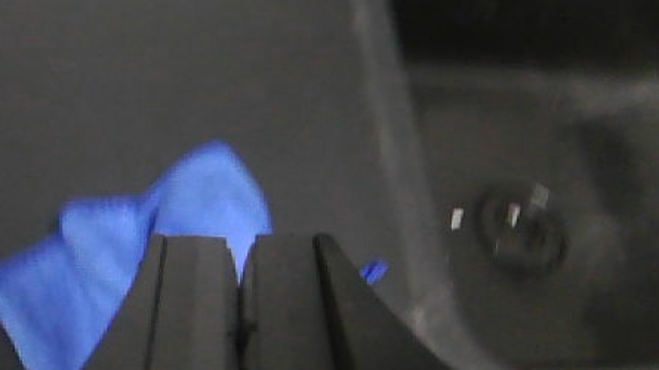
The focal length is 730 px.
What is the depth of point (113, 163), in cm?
39.2
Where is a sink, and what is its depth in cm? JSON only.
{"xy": [523, 133], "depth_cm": 82.1}
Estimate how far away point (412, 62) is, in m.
0.812
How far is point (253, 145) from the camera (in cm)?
41.6
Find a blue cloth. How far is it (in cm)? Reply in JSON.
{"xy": [114, 274], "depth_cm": 33.6}
